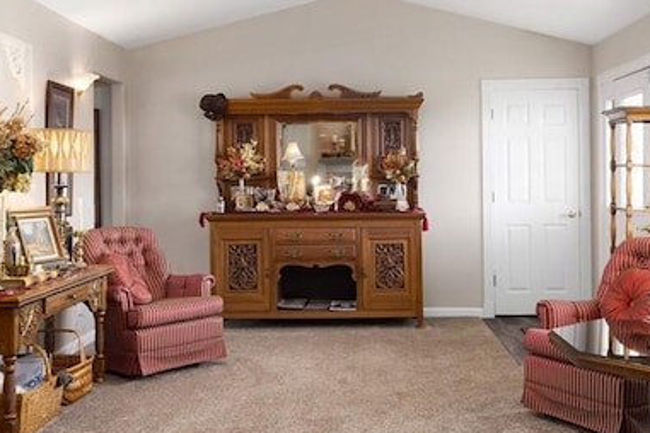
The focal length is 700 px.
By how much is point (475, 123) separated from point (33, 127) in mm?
3734

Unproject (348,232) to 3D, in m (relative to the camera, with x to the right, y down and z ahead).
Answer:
(0.21, 0.13, 5.90)

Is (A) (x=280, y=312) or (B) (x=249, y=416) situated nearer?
(B) (x=249, y=416)

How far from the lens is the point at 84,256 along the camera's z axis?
473 centimetres

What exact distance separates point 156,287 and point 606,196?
3.79m

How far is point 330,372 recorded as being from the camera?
15.3ft

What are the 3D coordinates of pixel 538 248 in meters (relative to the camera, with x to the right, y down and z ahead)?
(1.97, 0.29, 6.39)

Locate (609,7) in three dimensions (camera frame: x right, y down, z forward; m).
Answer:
(2.12, -1.55, 4.99)

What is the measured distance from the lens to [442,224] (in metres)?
6.46

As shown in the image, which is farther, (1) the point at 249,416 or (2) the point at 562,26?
(2) the point at 562,26

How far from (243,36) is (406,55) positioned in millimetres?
1537

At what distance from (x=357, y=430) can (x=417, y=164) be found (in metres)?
3.22

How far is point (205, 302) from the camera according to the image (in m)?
4.87

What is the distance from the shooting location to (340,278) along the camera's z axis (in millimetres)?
6420

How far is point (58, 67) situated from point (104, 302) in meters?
1.71

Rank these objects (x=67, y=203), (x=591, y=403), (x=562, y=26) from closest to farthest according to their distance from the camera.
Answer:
1. (x=591, y=403)
2. (x=67, y=203)
3. (x=562, y=26)

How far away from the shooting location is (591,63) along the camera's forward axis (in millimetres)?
6217

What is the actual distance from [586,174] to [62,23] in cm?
457

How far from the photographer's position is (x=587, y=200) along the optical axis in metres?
6.29

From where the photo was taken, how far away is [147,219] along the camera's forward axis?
6.61 metres

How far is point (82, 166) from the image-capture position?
435cm

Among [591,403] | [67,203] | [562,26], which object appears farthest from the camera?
[562,26]

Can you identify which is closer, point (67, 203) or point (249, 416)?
point (249, 416)
